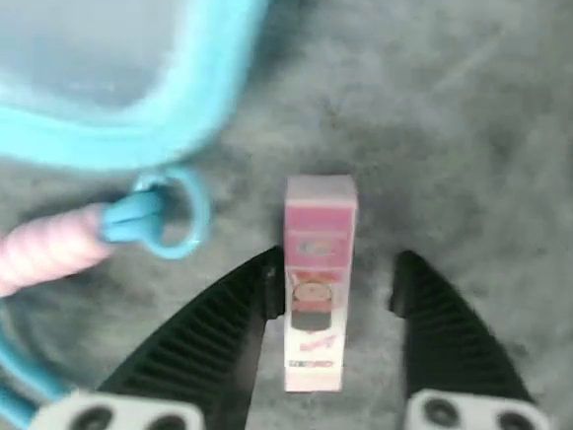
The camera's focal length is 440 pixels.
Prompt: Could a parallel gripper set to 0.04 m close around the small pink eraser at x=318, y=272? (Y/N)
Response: Y.

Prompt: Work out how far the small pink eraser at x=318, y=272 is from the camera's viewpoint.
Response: Approx. 11.2 cm.

